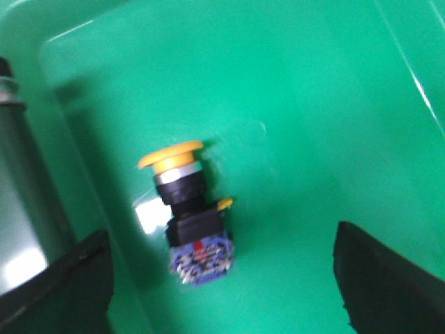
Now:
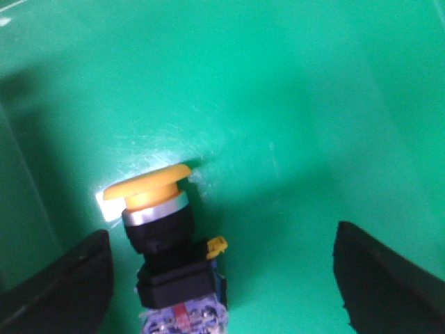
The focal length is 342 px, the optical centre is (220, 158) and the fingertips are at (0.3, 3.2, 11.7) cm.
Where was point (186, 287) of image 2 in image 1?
[202, 228]
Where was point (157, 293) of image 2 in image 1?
[181, 233]
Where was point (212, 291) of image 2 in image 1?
[222, 231]
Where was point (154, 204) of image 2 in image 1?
[176, 168]
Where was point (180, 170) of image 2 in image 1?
[195, 143]
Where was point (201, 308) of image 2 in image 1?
[214, 244]
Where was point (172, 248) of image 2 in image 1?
[190, 200]
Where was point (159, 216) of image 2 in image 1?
[179, 177]
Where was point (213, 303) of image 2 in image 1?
[223, 239]
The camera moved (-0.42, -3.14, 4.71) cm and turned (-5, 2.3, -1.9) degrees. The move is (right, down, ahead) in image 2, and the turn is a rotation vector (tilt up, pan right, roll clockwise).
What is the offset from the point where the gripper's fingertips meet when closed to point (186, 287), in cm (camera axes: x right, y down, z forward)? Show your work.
Same point in image 1: (202, 228)
Lens distortion: small
Without the rotation = (202, 228) rotated by (5, -2.3, 1.9) degrees = (187, 197)
Disparity in y = 197 - 287 = -90 px
Pixels from centre = 197 - 158 = 39 px
Depth = (focal length * move down - pixels from centre * move ahead) / disparity = (342 * (-3.14) - 39 * 4.71) / (-90) = (-1073.88 - 183.69) / (-90) = -1257.57 / (-90) = 14.0 cm
Right of the camera = (x - centre x) * depth / focal length = (186 - 220) * 14.0 / 342 = -1.4 cm
Down from the camera = (y - centre y) * depth / focal length = (287 - 158) * 14.0 / 342 = 5.3 cm
From the fingertips = (right, down, depth) - fingertips = (-1.4, 5.3, 14.0) - (0.3, 3.2, 11.7) = (-1.7, 2.1, 2.3) cm
Between the fingers? no
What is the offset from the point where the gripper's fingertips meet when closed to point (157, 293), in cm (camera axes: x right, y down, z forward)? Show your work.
Same point in image 1: (181, 233)
Lens distortion: small
Without the rotation = (181, 233) rotated by (5, -2.3, 1.9) degrees = (166, 201)
Disparity in y = 201 - 293 = -92 px
Pixels from centre = 201 - 158 = 43 px
Depth = (focal length * move down - pixels from centre * move ahead) / disparity = (342 * (-3.14) - 43 * 4.71) / (-92) = (-1073.88 - 202.53) / (-92) = -1276.41 / (-92) = 13.9 cm
Right of the camera = (x - centre x) * depth / focal length = (157 - 220) * 13.9 / 342 = -2.6 cm
Down from the camera = (y - centre y) * depth / focal length = (293 - 158) * 13.9 / 342 = 5.5 cm
From the fingertips = (right, down, depth) - fingertips = (-2.6, 5.5, 13.9) - (0.3, 3.2, 11.7) = (-2.9, 2.3, 2.2) cm
Between the fingers? no
